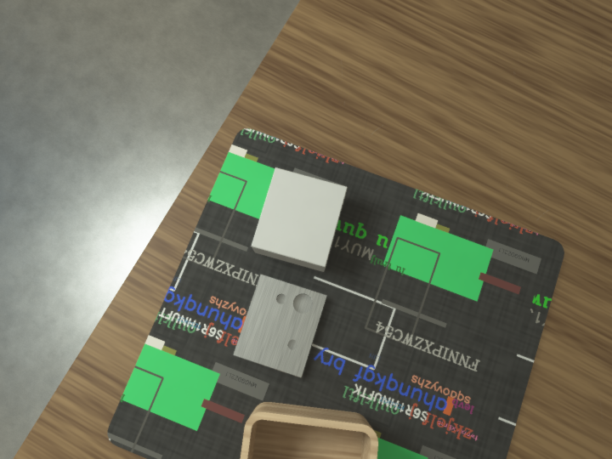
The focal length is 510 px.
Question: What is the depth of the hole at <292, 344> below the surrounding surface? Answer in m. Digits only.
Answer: 0.004

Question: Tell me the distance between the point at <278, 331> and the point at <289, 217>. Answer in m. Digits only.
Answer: 0.133

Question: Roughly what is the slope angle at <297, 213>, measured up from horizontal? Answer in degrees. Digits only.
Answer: 0

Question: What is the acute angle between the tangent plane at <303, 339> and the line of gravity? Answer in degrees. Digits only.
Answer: 90

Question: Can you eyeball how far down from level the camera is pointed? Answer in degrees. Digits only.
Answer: 79

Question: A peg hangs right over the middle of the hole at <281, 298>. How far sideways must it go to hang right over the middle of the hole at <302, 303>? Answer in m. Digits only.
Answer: 0.025

